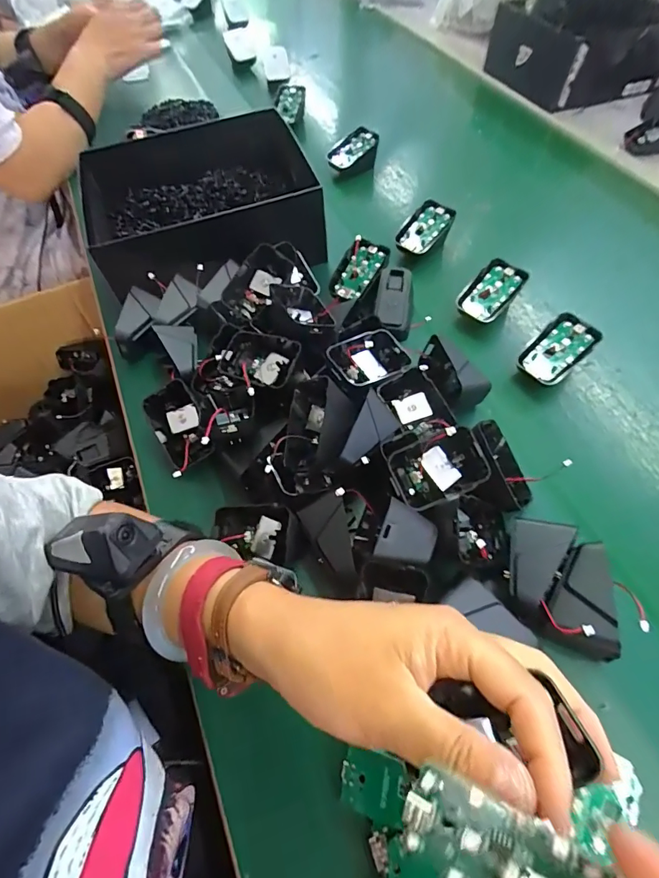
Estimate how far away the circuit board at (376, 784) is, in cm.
24.7
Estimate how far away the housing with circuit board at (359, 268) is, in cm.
44.0
